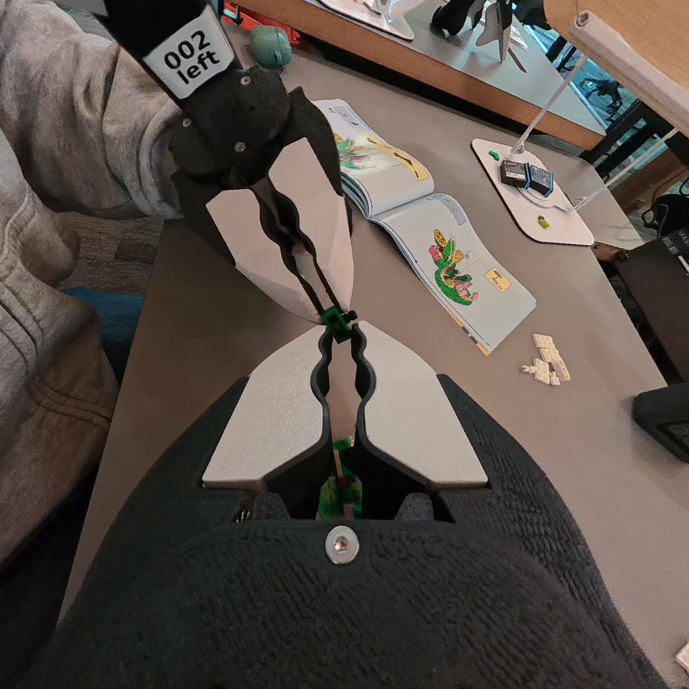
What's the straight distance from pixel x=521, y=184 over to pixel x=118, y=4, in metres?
0.505 m or so.
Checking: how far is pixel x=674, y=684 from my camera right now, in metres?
Approximately 0.207 m.
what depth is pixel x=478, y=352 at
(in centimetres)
It's about 28.9 cm away.
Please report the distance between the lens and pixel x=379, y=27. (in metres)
Approximately 0.437 m.
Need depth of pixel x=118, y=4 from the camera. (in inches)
Around 4.4 in.
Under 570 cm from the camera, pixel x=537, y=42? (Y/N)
Y
